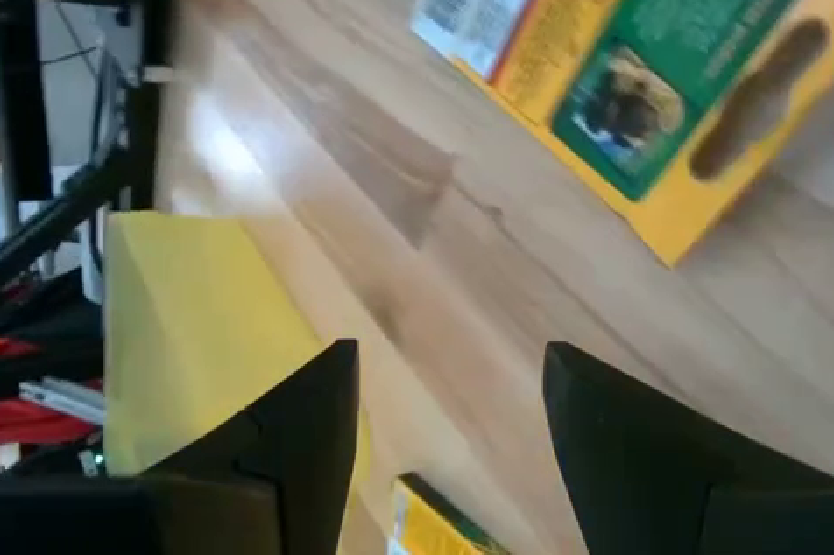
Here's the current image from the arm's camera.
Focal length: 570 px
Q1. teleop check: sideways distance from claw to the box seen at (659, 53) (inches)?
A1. The left/right gap between the gripper fingers and the box measures 1.8 inches to the right.

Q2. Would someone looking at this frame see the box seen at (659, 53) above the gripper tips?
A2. Yes.

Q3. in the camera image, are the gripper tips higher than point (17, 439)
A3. Yes.

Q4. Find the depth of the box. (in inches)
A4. The estimated depth of the box from the camera is 4.9 inches.

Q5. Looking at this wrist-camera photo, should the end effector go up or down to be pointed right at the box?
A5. Aiming the end effector at the box requires, in the camera image, a move up.

